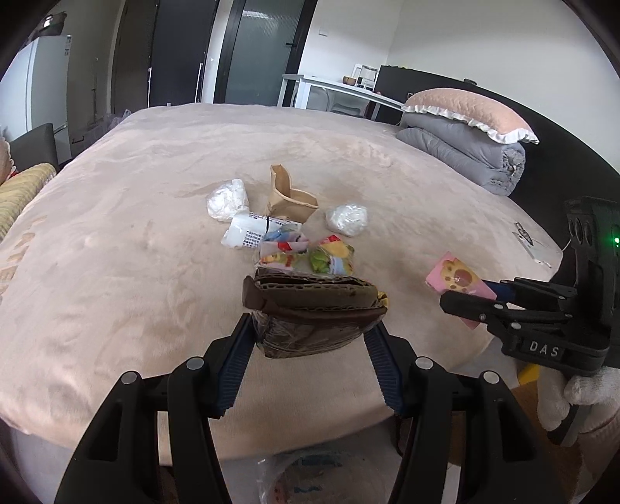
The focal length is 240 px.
- Tell me if the pink bed at (x=155, y=186) is nearer to the camera than 0.2 metres.
- no
- What's the depth to the spot at (x=240, y=161) in meters?
- roughly 0.452 metres
- How far is the pink pillow at (x=465, y=113) from where the picture was taken in meters?
- roughly 0.776 metres
- Could you figure out which of the white label wrapper at (x=248, y=233) and the pink box at (x=457, y=279) is farther away?
- the white label wrapper
- Under 0.49 metres from the camera, the folded grey quilt at (x=465, y=155)?
- no
- The folded grey quilt at (x=465, y=155) to the white label wrapper at (x=248, y=233), how far in meters?
- roughly 1.105 metres
